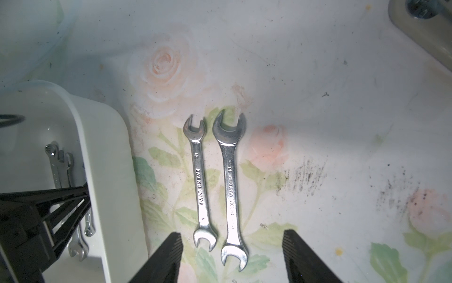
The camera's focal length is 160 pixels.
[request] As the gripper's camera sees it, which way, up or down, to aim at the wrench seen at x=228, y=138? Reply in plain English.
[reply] Needs to go up.
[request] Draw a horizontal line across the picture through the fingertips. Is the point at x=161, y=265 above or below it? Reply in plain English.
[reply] In the picture, the point at x=161, y=265 is below the fingertips.
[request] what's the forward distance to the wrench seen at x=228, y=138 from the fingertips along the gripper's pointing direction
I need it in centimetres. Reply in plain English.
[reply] 10.3 centimeters along the approach axis.
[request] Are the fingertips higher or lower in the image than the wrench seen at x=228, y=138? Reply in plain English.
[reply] In the image, the fingertips appear lower than the wrench seen at x=228, y=138.
